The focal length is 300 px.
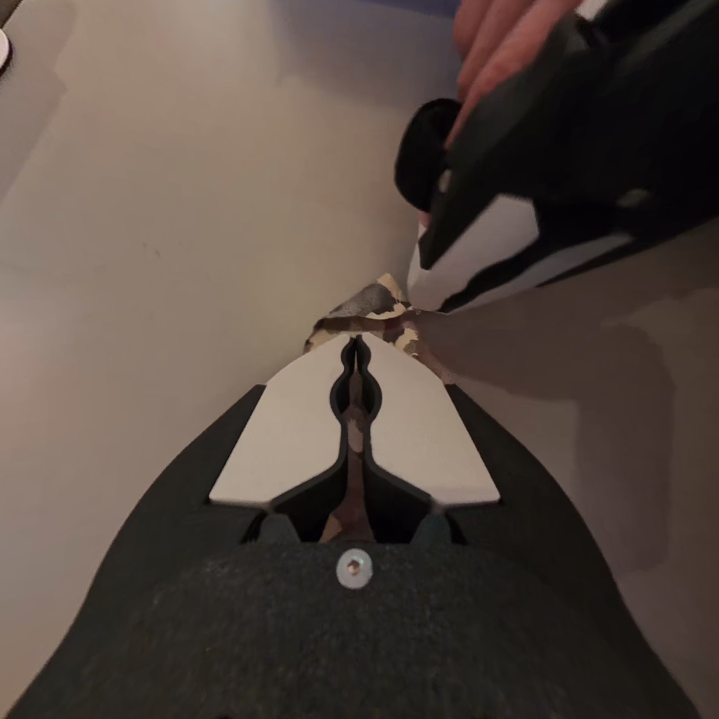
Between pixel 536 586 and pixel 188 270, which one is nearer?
pixel 536 586

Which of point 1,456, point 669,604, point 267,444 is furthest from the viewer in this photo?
point 1,456

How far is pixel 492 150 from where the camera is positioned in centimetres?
7.0

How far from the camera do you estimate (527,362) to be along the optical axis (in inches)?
6.74

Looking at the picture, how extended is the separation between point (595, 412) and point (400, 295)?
12.5 cm

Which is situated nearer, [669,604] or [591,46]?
[591,46]

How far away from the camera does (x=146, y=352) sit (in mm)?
179

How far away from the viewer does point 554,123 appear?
0.209 feet

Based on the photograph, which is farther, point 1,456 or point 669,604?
point 1,456

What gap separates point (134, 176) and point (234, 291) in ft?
0.365

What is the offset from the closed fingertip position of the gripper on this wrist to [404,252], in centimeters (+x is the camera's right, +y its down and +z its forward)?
(2.9, -5.6, 4.3)

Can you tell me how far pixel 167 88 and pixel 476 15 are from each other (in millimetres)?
227

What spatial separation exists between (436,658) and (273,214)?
0.213 m

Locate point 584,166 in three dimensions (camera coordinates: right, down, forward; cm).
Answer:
(5.4, -4.6, 7.2)

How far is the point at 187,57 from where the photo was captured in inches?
8.63

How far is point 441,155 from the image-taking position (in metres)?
0.096

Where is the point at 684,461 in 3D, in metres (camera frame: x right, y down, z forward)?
(0.171, 0.054, 0.158)

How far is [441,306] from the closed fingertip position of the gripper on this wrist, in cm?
4.9

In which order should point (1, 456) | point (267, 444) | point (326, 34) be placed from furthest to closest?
point (326, 34) → point (1, 456) → point (267, 444)

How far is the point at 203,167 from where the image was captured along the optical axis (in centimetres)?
20.2

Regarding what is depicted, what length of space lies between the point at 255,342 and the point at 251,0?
0.265m

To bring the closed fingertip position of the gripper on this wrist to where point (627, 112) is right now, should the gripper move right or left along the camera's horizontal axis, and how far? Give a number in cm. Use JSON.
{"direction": "right", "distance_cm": 5.4}

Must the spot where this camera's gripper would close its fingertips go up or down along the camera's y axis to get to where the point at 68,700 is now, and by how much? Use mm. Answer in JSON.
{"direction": "down", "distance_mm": 52}

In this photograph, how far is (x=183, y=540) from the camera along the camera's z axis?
0.056 metres

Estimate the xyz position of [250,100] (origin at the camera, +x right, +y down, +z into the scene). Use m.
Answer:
(-0.076, -0.181, 0.211)

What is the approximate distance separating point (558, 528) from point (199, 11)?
0.374m

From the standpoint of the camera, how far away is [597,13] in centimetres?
5.5
